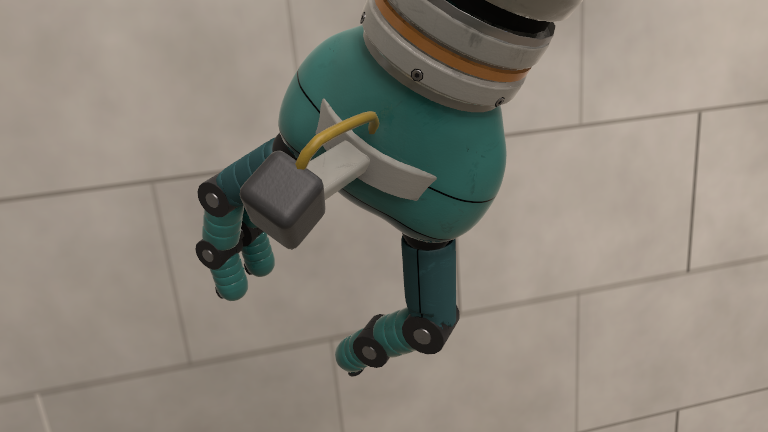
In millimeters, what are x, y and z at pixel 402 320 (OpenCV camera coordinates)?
(8, 47, 262)

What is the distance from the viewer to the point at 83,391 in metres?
0.602

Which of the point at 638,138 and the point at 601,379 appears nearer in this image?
the point at 638,138

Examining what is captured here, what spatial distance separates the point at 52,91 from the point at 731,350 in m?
0.850

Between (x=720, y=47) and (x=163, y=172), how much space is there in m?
0.609

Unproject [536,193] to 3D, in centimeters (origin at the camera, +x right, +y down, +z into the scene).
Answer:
(16.9, -2.5, 65.4)

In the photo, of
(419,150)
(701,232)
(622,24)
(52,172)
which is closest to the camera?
(419,150)

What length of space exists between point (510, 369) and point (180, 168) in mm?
443

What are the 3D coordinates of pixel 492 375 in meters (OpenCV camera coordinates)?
(0.131, 0.192, 0.708)

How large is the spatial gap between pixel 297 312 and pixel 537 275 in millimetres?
278

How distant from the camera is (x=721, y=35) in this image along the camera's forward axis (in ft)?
2.135

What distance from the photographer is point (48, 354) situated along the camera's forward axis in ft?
1.915

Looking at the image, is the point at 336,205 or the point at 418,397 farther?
the point at 418,397

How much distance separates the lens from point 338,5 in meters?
0.554

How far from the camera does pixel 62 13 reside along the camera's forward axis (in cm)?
50.6

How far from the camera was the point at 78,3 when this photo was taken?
0.506 m

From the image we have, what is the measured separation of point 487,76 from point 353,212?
0.441 meters

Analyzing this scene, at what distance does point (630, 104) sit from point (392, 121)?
0.538 meters

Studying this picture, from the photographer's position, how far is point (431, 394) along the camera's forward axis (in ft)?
2.285

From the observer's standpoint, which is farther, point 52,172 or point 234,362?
point 234,362

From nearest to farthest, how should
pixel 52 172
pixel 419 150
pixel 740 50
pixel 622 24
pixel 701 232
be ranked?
pixel 419 150, pixel 52 172, pixel 622 24, pixel 740 50, pixel 701 232

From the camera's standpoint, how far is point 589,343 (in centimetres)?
72.7

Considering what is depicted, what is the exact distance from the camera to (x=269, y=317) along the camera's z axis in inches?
24.59
